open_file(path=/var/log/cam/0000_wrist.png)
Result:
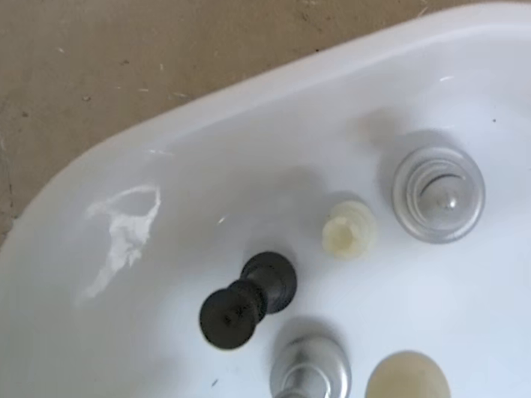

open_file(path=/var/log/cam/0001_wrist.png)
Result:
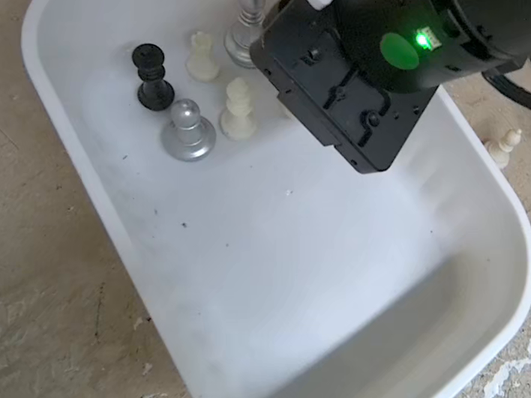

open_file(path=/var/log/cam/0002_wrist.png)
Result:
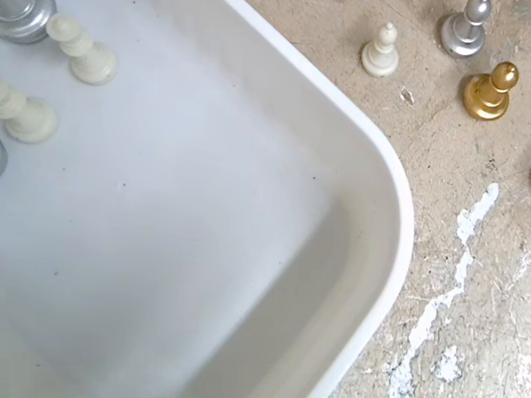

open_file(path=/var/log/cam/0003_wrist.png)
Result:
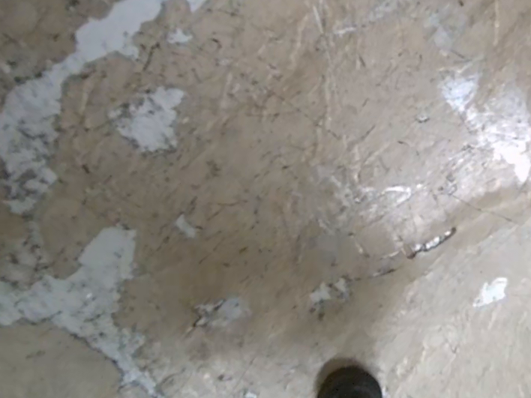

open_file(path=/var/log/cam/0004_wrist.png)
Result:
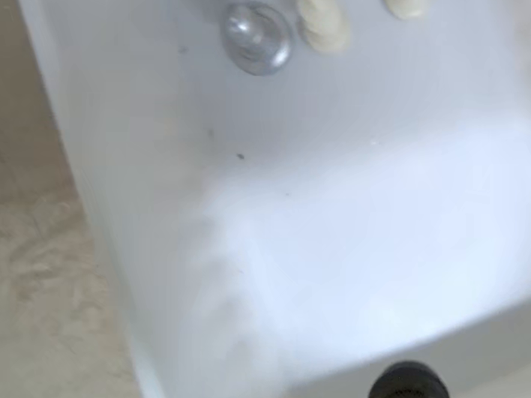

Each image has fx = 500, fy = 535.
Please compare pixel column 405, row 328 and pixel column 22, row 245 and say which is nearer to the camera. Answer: Pixel column 405, row 328, I think.
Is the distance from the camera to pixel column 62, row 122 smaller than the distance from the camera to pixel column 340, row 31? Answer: yep
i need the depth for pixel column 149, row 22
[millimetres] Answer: The depth is 213 millimetres.
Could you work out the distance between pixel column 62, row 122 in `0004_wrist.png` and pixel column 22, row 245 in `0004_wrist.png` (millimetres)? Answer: Straight line: 97 millimetres.
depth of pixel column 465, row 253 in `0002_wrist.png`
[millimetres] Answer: Roughly 241 millimetres.
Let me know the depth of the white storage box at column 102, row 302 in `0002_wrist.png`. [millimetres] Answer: The camera is 250 millimetres from the white storage box at column 102, row 302 in `0002_wrist.png`.
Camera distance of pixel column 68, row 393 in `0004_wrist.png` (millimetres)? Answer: Depth: 243 millimetres.
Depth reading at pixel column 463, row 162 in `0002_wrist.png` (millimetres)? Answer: It's 250 millimetres away.
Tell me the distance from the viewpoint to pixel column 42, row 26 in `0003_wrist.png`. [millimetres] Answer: That's 121 millimetres.
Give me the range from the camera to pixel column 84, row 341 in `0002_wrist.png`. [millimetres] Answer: Its depth is about 248 millimetres.
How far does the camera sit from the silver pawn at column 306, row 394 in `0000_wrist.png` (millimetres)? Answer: 144 millimetres or so.
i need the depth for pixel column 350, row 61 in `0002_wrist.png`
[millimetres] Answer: Roughly 265 millimetres from the viewpoint.
